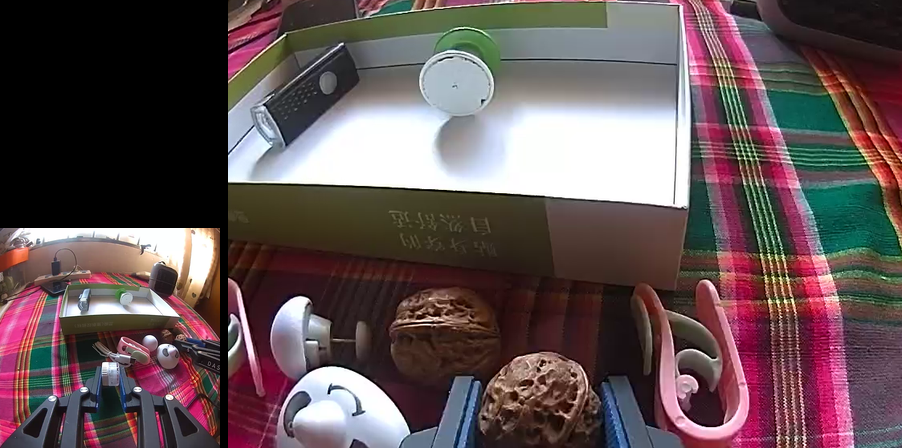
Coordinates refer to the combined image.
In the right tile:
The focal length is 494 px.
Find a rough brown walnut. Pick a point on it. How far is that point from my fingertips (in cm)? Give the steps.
Where the fingertips would meet: at (540, 402), depth ≈ 12.9 cm
Rough brown walnut: at (538, 415), depth ≈ 10.6 cm
Forward = object depth - fingertip depth = 10.6 - 12.9 = -2.3 cm
Right of the fingertips ≈ -0.1 cm
Down from the fingertips ≈ -0.4 cm
Straight-line distance = sqrt(forward^2 + right^2 + down^2) = sqrt((-2.3)^2 + (-0.1)^2 + (-0.4)^2) = 2.3 cm
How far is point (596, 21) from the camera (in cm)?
22.5
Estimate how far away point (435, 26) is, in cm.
24.6
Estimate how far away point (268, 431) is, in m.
0.132
